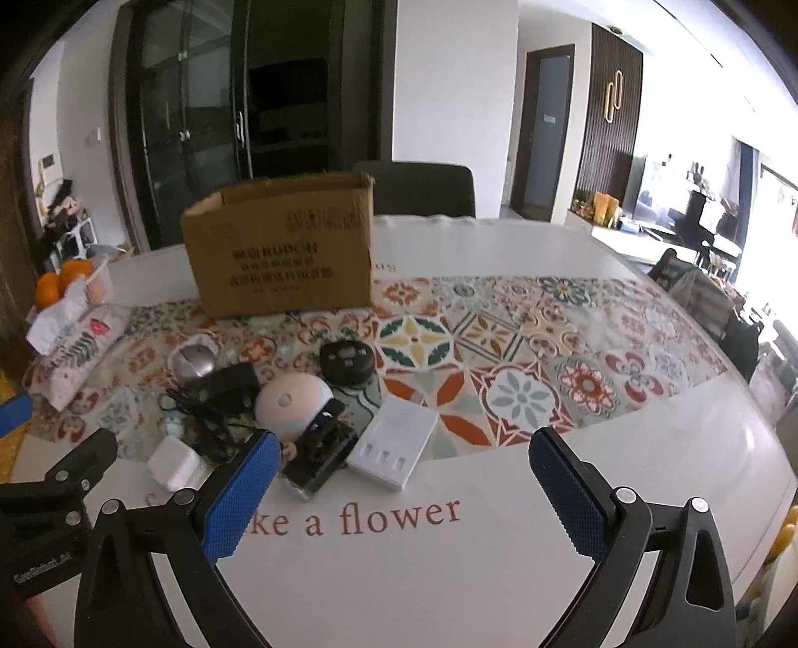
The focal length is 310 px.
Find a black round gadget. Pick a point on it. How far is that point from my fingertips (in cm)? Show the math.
Where the fingertips would meet: at (406, 428), depth ≈ 12.9 cm
Black round gadget: at (347, 359), depth ≈ 28.4 cm
Ahead = object depth − fingertip depth = 28.4 − 12.9 = 15.5 cm
Right of the fingertips ≈ -5.4 cm
Down from the fingertips ≈ -2.1 cm
Straight-line distance = √(ahead² + right² + down²) = √(15.5² + (-5.4)² + (-2.1)²) = 16.5 cm
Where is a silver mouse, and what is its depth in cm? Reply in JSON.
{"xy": [193, 364], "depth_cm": 26.6}
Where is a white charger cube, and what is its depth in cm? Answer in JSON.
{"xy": [175, 464], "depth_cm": 18.0}
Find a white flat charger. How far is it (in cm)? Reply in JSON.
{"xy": [394, 441], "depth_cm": 23.1}
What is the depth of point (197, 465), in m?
0.196
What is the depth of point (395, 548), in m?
0.180
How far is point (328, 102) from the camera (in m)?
1.207
